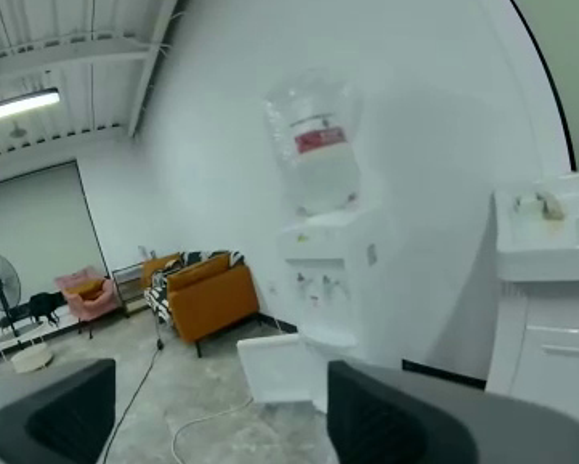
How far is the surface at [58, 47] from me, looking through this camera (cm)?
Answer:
118.7
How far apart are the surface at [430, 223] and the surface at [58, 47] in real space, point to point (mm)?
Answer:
2892
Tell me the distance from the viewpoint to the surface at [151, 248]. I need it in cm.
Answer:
327.0
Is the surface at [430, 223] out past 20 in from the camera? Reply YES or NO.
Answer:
YES
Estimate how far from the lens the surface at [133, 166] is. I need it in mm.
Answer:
3251
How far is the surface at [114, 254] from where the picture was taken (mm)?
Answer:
2934
